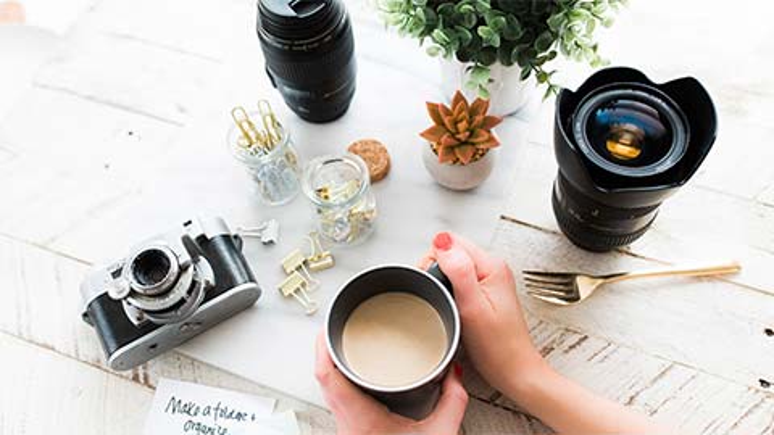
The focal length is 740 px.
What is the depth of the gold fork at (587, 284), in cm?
80.3
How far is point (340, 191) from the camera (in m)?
0.829
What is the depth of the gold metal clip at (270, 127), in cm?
87.0
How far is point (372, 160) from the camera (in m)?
0.890
